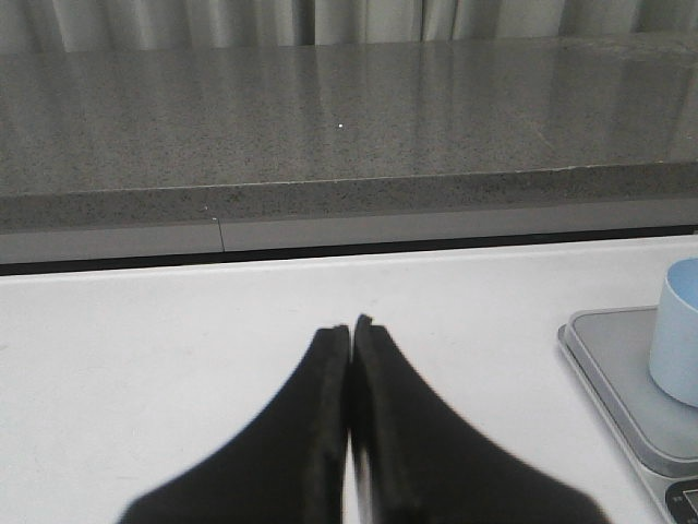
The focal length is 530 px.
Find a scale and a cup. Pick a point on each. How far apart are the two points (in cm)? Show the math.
Scale: pixel (604, 343), depth ≈ 42.4 cm
Cup: pixel (674, 341), depth ≈ 35.6 cm
Gap across the image ≈ 2.0 cm
Depth gap = 42.4 − 35.6 = 6.8 cm
Total distance = √(gap across the image² + depth gap²) = √(2.0² + 6.8²) = 7.1 cm
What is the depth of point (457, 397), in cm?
42.9
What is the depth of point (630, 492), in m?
0.357
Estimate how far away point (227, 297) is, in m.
0.543
